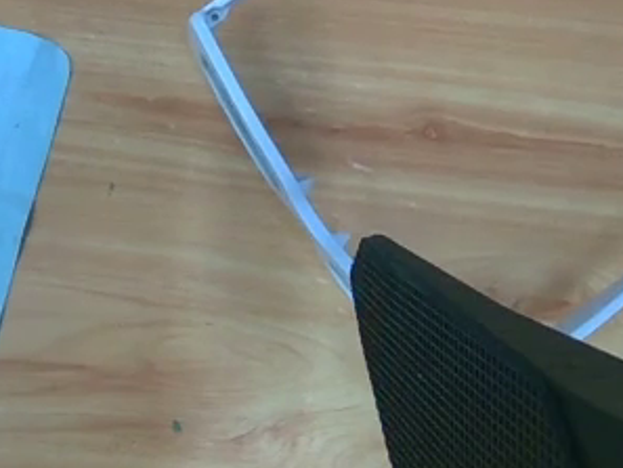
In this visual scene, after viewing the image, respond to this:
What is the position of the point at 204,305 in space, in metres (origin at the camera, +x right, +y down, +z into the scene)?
(-0.037, 0.024, 0.306)

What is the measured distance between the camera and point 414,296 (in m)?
0.127

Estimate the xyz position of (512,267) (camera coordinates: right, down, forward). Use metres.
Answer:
(0.065, 0.010, 0.323)

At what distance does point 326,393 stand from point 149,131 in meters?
0.105

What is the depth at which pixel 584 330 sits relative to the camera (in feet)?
1.031

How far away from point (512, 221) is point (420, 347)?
0.675ft

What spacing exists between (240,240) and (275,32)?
7.3 cm

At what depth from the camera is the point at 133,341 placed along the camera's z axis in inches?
11.90

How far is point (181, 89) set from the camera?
307 millimetres

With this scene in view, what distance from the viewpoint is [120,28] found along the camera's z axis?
304 millimetres

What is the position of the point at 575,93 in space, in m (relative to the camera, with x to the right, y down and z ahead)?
(0.088, -0.049, 0.328)

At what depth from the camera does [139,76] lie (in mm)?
304

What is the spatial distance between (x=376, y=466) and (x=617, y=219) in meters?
0.115

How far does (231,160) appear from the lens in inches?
12.16

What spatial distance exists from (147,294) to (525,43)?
0.156 metres

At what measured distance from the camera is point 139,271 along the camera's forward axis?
303 millimetres

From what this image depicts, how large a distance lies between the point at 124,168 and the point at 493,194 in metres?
0.125

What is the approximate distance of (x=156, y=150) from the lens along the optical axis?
11.99 inches
